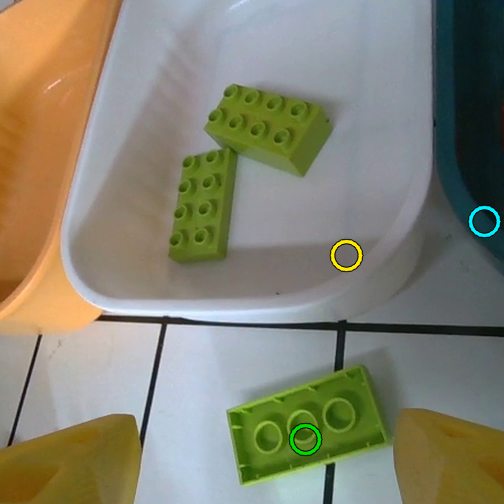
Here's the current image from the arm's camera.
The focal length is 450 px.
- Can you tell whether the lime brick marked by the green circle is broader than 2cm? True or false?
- True.
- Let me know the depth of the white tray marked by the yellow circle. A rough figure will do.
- 21cm.
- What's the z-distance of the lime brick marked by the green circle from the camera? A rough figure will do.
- 18cm.
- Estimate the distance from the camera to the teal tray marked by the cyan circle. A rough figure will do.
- 12cm.
